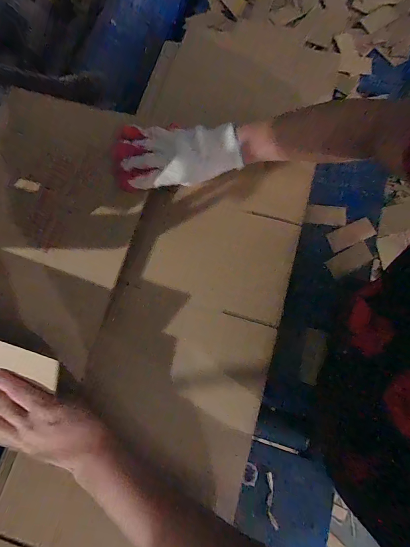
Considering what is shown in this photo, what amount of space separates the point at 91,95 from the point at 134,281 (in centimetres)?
54.2

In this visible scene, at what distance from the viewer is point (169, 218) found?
1.379 feet

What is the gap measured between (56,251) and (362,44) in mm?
680

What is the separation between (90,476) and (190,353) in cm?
16.9

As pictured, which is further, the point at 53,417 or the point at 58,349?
the point at 58,349

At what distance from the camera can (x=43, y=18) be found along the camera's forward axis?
591mm

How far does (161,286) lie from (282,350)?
0.218 metres

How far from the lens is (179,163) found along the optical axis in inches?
15.23

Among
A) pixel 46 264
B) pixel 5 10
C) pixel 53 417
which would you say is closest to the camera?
pixel 53 417

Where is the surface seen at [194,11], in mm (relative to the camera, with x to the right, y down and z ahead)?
(-22, -547, 601)

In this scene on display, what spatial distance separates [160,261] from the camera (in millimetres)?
410

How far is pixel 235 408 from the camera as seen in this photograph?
0.371 metres

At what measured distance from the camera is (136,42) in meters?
0.627

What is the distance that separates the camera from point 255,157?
399 mm

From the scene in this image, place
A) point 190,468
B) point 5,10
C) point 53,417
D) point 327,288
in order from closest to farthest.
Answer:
point 53,417 < point 190,468 < point 327,288 < point 5,10

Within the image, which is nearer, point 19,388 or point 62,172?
point 19,388

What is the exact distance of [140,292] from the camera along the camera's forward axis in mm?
399

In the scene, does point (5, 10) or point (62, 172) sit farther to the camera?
point (5, 10)

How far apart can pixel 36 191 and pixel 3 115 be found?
145 mm

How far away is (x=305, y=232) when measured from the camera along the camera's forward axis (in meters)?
0.481

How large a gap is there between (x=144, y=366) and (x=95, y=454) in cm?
10.5

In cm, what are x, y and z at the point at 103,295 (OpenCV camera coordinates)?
(-13.5, 3.0, 38.5)

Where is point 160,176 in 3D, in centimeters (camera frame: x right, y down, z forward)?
(-6.0, -13.2, 39.1)
